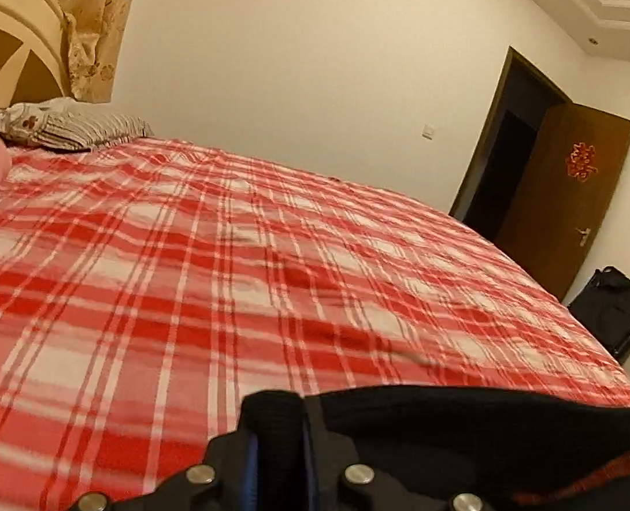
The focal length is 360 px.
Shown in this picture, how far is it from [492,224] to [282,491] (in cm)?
413.1

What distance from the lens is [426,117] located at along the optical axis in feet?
7.627

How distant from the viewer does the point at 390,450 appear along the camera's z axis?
0.116 m

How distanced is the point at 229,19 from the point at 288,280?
6.733ft

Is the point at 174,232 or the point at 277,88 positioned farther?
the point at 277,88

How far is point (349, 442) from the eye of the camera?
0.282ft

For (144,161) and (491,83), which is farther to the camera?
(491,83)

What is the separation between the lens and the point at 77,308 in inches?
10.20

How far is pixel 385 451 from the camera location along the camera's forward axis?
116 mm

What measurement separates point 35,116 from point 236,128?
4.818 ft

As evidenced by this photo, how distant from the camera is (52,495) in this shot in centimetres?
11.6

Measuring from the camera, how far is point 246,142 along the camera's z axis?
213.9cm

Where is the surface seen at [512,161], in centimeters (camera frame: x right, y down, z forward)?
(197.9, -100.9, 307.1)

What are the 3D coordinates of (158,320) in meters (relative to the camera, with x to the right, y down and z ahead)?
(-0.139, 0.055, 0.288)

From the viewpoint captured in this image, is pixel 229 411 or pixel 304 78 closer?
pixel 229 411

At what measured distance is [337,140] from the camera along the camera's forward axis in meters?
2.267

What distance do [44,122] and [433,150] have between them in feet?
7.829
